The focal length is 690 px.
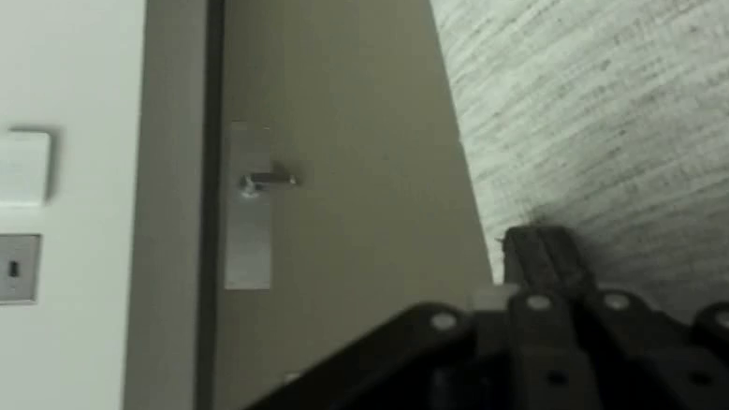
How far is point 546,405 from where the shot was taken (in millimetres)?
92

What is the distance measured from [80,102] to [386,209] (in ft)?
2.823

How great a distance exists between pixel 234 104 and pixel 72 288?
31.72 inches

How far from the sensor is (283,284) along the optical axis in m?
1.762

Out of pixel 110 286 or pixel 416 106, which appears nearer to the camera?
pixel 110 286

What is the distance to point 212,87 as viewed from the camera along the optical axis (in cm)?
181.8

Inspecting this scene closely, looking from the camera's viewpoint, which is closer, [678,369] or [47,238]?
[678,369]

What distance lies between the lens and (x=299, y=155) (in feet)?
6.094

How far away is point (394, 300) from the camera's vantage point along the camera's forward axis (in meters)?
1.821

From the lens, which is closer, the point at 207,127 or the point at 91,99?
the point at 91,99

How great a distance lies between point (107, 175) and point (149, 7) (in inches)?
14.01

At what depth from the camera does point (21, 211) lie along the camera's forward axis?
3.892 feet

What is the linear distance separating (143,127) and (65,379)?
0.456 meters

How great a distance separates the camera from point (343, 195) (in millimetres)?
1856

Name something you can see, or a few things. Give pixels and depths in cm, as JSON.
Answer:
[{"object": "grey door", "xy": [338, 107], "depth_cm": 191.7}]

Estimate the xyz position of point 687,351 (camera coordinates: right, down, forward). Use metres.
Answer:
(0.050, 0.022, 0.103)

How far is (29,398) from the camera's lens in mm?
1120

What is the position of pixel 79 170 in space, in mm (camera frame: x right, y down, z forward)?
(-492, -60, 1222)
